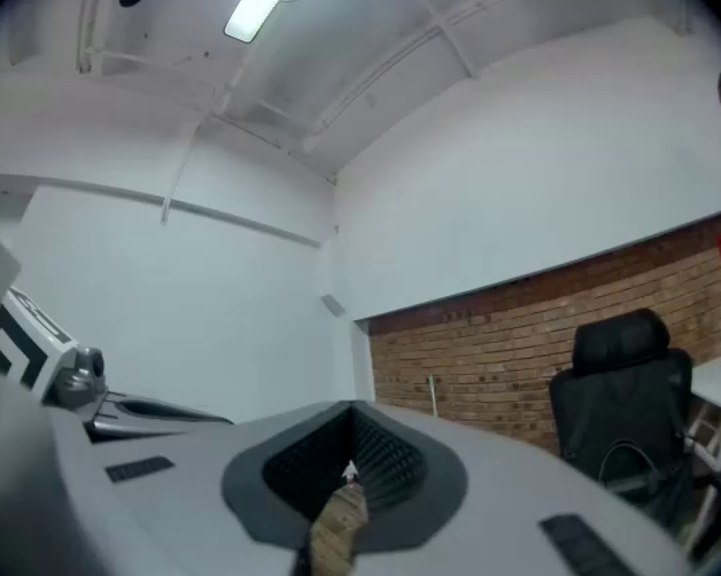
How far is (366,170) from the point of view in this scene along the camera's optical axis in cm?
178.5

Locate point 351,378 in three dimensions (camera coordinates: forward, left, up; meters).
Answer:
(1.482, 0.065, -0.703)

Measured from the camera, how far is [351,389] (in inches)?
57.55

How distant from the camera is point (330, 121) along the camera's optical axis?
155.1 cm

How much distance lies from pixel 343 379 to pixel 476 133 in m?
2.05

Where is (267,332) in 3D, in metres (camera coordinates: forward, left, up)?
(1.253, 0.622, -0.298)

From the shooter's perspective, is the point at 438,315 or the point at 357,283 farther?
the point at 357,283

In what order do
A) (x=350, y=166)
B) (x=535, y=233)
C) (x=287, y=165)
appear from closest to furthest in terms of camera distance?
(x=535, y=233) → (x=287, y=165) → (x=350, y=166)

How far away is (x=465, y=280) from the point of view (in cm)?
107.1

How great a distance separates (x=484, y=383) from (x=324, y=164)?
7.869ft

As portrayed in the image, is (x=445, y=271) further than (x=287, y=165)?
No

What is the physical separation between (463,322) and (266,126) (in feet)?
7.56

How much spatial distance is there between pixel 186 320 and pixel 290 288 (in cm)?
73.8

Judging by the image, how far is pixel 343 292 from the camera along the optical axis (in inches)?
65.46

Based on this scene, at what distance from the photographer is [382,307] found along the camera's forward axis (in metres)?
1.46

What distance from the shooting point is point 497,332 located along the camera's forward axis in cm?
102.3

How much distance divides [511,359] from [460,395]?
0.38m

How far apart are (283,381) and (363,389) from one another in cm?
64.6

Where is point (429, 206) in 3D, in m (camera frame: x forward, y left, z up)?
(1.287, -0.466, 0.549)

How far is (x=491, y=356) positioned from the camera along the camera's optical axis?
1024 mm

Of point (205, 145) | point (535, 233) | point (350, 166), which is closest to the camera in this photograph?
point (535, 233)

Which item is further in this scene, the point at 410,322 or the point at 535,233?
the point at 410,322

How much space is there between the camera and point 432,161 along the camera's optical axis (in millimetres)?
1304
